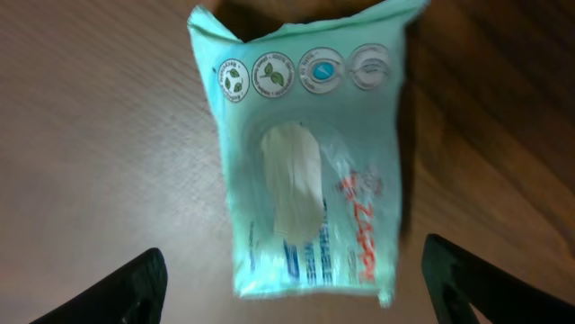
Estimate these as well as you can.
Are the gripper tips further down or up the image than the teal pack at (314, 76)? down
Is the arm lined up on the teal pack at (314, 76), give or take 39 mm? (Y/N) N
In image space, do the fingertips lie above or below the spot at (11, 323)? above
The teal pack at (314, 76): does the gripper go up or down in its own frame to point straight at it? up
